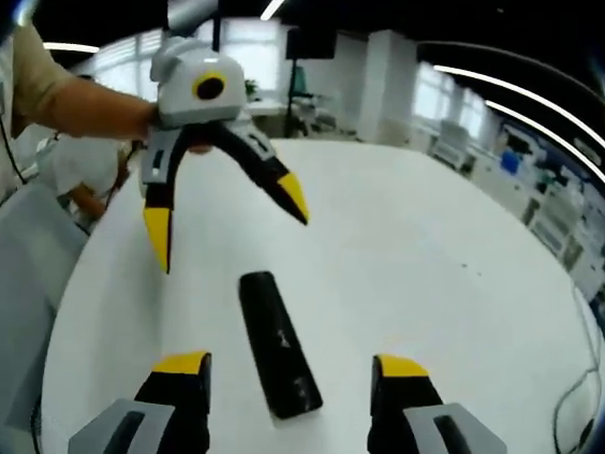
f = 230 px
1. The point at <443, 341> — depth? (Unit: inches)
8 inches
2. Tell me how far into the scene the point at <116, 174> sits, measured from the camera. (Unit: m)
0.76 meters
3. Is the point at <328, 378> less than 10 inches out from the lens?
Yes
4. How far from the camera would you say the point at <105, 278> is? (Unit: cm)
21 centimeters
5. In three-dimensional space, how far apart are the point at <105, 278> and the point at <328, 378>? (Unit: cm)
29 centimeters
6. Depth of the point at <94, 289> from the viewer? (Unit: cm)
19 centimeters
